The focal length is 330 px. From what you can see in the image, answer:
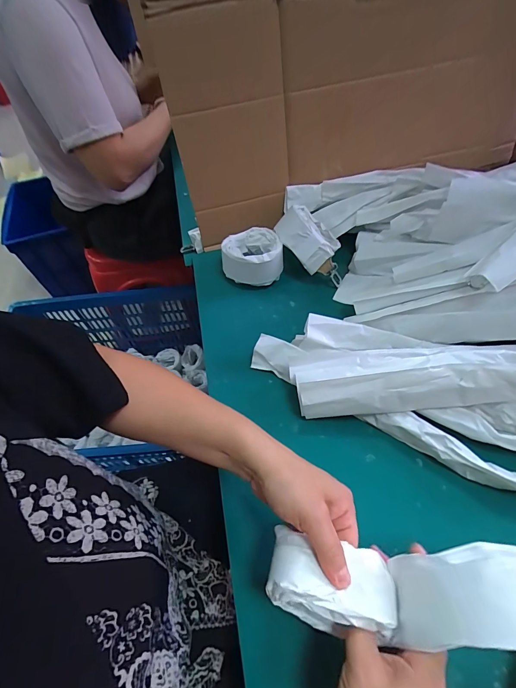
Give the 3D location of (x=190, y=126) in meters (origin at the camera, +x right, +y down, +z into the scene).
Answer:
(-0.111, -0.354, 0.541)

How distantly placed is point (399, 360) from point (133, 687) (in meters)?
0.353

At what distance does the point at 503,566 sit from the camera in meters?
0.217

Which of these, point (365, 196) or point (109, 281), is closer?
point (365, 196)

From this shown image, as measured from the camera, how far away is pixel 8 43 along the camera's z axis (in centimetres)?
62.4

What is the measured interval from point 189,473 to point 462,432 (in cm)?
37.8

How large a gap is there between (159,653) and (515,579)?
9.29 inches

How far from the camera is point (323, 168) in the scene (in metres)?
0.529

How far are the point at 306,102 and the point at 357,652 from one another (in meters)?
0.576

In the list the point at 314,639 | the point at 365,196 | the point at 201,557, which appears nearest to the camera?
the point at 314,639

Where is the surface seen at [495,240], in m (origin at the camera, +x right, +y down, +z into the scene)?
(0.276, -0.121, 0.387)

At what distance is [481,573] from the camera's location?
219mm

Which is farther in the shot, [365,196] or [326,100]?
[365,196]

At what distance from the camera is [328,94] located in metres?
0.439

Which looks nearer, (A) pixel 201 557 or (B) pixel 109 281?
(A) pixel 201 557

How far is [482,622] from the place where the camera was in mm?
206

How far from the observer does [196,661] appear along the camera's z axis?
334mm

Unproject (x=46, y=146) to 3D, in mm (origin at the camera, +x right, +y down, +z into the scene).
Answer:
(-491, -459, 770)

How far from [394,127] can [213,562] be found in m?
0.675

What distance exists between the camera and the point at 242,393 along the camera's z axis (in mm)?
449

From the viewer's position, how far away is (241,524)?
35.7 cm

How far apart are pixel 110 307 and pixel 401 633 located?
3.462 ft

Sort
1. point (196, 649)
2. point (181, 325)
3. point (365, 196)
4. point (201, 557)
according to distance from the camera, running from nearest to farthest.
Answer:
point (196, 649) → point (201, 557) → point (365, 196) → point (181, 325)
